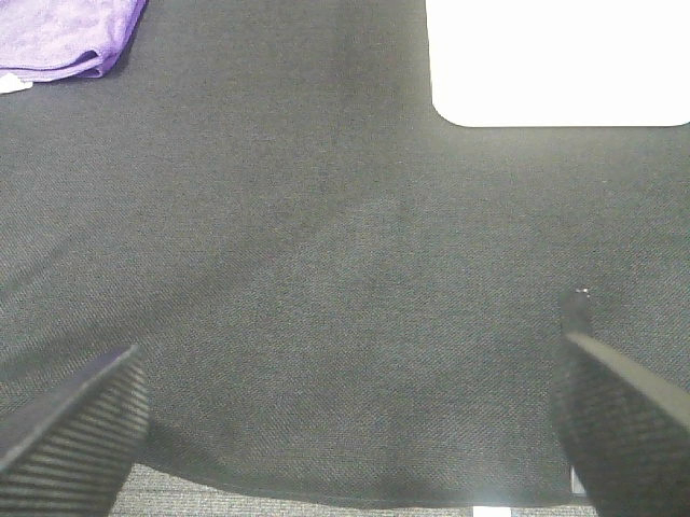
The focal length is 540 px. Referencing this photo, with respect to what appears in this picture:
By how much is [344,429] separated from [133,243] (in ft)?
0.636

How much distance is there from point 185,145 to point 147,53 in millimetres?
124

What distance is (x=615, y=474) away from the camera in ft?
0.307

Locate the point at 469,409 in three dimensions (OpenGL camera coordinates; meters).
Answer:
(0.071, -0.097, -0.309)

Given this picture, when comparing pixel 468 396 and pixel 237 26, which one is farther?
pixel 237 26

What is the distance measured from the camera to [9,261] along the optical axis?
1.215 feet

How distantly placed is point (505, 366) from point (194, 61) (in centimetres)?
36.5

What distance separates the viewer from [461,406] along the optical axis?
1.015ft

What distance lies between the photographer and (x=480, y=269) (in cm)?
36.0

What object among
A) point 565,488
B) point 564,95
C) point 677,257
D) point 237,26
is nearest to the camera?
point 565,488

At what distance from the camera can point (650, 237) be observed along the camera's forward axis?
0.370 metres

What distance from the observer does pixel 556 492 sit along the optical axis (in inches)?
11.16

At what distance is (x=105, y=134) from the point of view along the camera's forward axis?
1.430 feet

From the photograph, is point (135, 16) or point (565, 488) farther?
point (135, 16)

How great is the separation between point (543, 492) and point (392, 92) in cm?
31.6

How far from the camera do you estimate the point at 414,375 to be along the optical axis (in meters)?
0.320

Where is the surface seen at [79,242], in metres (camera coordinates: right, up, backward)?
(-0.185, -0.002, -0.378)

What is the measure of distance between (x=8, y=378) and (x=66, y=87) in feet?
0.856

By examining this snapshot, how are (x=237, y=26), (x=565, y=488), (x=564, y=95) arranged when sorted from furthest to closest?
1. (x=237, y=26)
2. (x=564, y=95)
3. (x=565, y=488)

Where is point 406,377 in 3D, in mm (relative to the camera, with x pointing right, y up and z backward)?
(37, -82, -320)

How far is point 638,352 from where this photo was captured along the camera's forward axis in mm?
323

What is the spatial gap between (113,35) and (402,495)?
452mm

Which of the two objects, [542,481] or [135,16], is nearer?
[542,481]
